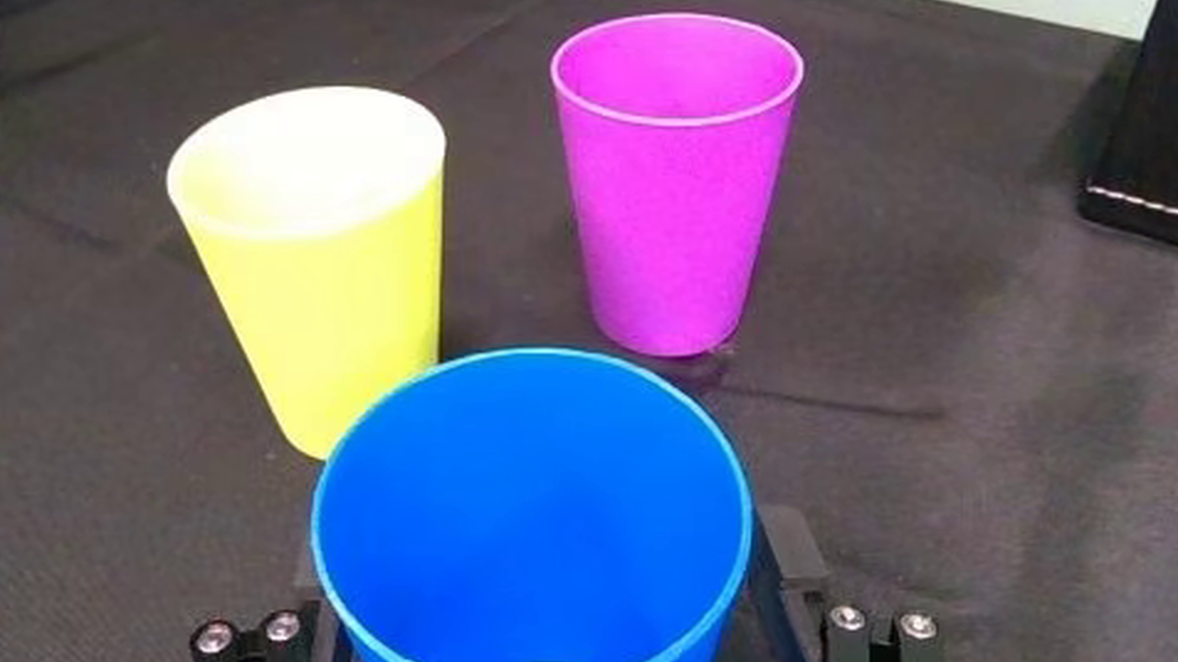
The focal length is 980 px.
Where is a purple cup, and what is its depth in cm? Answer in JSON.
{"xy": [675, 176], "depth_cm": 23.4}
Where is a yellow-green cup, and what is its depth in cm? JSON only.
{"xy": [309, 253], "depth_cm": 20.1}
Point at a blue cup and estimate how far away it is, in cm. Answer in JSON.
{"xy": [534, 537], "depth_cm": 18.2}
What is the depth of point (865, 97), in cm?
39.2
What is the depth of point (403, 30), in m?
0.47
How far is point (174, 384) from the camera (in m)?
0.28
